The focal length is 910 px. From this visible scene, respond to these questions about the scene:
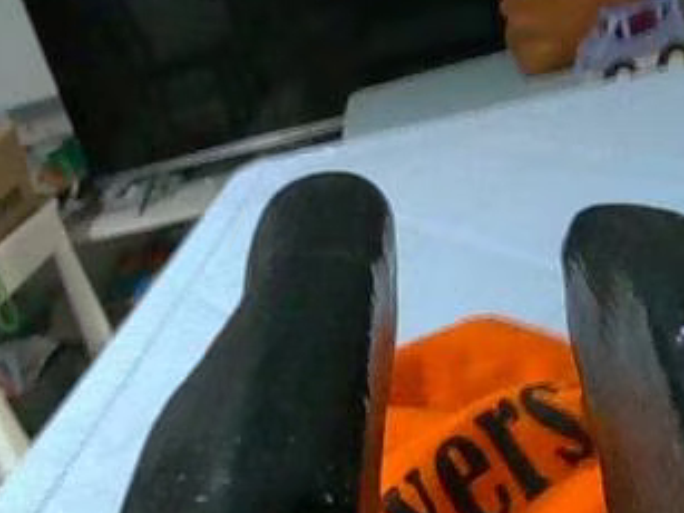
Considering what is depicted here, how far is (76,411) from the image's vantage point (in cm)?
45.2

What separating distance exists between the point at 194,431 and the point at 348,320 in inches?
0.59

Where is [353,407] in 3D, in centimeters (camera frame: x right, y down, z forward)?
(0.1, 1.1, 6.5)

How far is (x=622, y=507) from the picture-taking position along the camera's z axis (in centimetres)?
8.6

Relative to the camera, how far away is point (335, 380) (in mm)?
66

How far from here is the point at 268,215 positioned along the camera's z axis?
0.301 ft

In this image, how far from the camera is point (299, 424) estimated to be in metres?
0.063

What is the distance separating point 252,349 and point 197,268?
0.490m

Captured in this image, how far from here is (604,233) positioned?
88 millimetres

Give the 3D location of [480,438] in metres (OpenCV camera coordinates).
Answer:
(0.025, 0.032, 0.162)

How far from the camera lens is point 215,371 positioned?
6.8 centimetres

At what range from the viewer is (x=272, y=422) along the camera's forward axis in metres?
0.063

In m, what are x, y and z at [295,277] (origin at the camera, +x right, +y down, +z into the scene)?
(-0.004, 0.002, 0.076)

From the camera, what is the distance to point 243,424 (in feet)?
0.207
